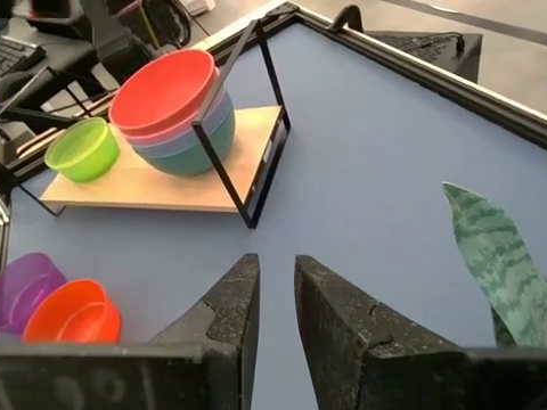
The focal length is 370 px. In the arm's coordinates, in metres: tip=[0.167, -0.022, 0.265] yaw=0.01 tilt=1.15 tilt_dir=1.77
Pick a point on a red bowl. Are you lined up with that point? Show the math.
Red bowl: at (162, 95)
Where the gripper would land if lowered vertically: below the picture
Offset right in the picture ≈ -0.175 m
Offset up in the picture ≈ 0.384 m
Picture right, in the arm's axes = (cos(yaw), sin(yaw)) = (cos(0.01), sin(0.01)) = (1.000, 0.010)
Picture up, in the arm's axes = (-sin(yaw), cos(yaw)) = (-0.010, 1.000)
Move = offset right × picture right + offset up × picture up = -0.175 × (1.000, 0.010) + 0.384 × (-0.010, 1.000) = (-0.179, 0.382) m
Goal = tip + move = (0.167, -0.022) + (-0.179, 0.382) = (-0.012, 0.360) m
Length of the move = √((-0.179)² + 0.382²) = 0.422 m
Lined up (within 0.02 m)? 0.422 ≥ 0.02, so no
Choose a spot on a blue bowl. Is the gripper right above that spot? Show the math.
Blue bowl: at (189, 163)
Where the gripper would land if lowered vertically: below the picture
Offset right in the picture ≈ -0.153 m
Offset up in the picture ≈ 0.295 m
Picture right, in the arm's axes = (cos(yaw), sin(yaw)) = (cos(0.01), sin(0.01)) = (1.000, 0.010)
Picture up, in the arm's axes = (-sin(yaw), cos(yaw)) = (-0.010, 1.000)
Move = offset right × picture right + offset up × picture up = -0.153 × (1.000, 0.010) + 0.295 × (-0.010, 1.000) = (-0.156, 0.293) m
Goal = tip + move = (0.167, -0.022) + (-0.156, 0.293) = (0.011, 0.271) m
Length of the move = √((-0.156)² + 0.293²) = 0.332 m
Lined up (within 0.02 m)? 0.332 ≥ 0.02, so no
